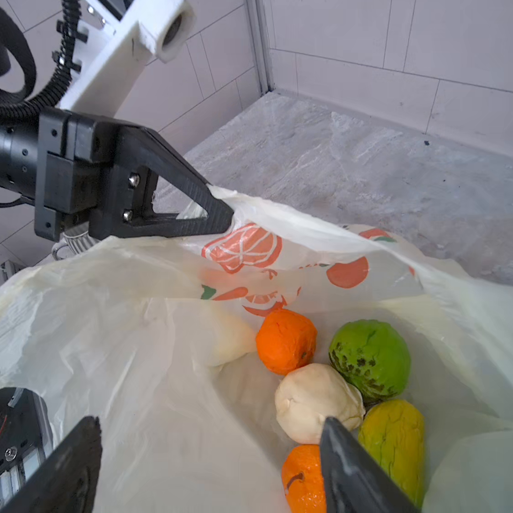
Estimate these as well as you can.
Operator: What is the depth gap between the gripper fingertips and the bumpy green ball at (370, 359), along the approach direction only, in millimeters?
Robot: 144 millimeters
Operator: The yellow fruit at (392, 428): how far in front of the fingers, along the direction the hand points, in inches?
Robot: 4.1 inches
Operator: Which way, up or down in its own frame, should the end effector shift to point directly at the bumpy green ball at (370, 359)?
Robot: down
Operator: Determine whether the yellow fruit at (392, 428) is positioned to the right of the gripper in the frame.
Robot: yes
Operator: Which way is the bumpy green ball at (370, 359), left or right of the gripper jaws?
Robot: right
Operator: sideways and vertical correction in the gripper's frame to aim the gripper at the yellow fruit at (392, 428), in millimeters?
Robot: 153 millimeters right, 148 millimeters down
